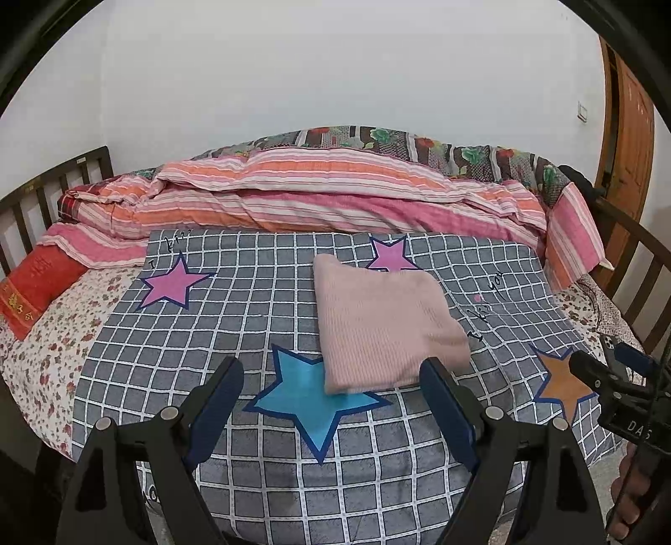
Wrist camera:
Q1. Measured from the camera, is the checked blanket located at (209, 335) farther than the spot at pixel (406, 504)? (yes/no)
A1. Yes.

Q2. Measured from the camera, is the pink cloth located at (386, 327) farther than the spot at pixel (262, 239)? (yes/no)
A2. No.

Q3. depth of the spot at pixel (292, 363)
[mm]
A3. 340

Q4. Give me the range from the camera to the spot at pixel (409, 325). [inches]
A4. 13.5

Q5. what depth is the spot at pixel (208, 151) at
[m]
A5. 0.726

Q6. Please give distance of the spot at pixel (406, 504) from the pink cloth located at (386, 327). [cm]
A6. 23.6

